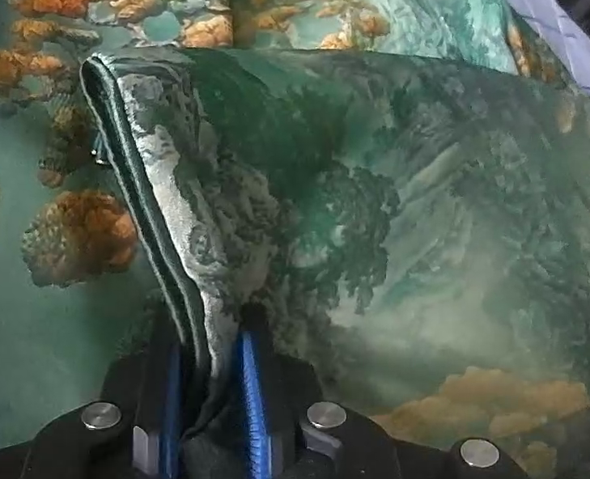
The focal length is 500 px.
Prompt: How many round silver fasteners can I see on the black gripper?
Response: Three silver fasteners

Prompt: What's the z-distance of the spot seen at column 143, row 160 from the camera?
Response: about 98 millimeters

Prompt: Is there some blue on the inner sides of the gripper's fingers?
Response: Yes, the inner sides of the fingers have blue on them.

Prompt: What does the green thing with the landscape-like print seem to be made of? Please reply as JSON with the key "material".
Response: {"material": "fabric"}

